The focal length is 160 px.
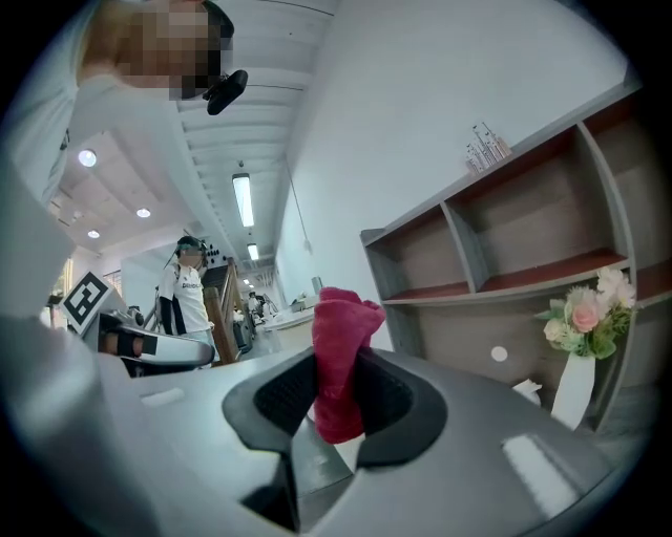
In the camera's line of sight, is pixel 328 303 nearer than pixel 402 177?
Yes

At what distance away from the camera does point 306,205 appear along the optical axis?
1.415 meters

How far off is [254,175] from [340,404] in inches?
102.16

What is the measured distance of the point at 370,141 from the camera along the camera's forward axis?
0.576 metres

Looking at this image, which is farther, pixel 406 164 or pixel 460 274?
pixel 406 164

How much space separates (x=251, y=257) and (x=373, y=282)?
3.437 meters

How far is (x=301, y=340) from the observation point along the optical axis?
34.51 inches

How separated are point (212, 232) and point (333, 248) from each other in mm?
2723

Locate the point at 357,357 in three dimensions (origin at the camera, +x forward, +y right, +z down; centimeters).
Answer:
(9.0, 1.3, 5.5)

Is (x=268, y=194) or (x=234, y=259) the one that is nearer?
(x=268, y=194)

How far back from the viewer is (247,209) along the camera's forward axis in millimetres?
2038

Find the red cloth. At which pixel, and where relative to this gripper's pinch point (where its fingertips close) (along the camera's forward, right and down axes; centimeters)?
[341,315], offset (-1.1, 1.0, -2.4)

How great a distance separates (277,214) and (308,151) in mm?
1846

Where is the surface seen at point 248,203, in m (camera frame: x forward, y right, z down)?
(1.942, -1.213, -0.891)

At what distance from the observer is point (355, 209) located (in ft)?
2.590

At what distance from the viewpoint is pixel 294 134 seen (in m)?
1.355

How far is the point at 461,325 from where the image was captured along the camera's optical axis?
40.1 cm

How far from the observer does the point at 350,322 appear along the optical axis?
0.310ft
